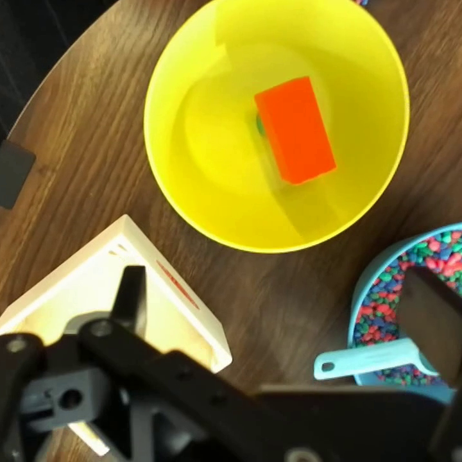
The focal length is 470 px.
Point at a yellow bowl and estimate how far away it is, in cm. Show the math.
Location: (212, 212)
Endpoints: (144, 127), (408, 127)
Size in the image = 408 - 144 = 264 px
True size ≈ 17.5 cm
Depth = focal length · true size / size in the image = 470 · 17.5 / 264 = 31.2 cm
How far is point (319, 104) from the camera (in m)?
0.365
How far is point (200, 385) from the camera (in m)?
0.089
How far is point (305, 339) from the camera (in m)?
0.427
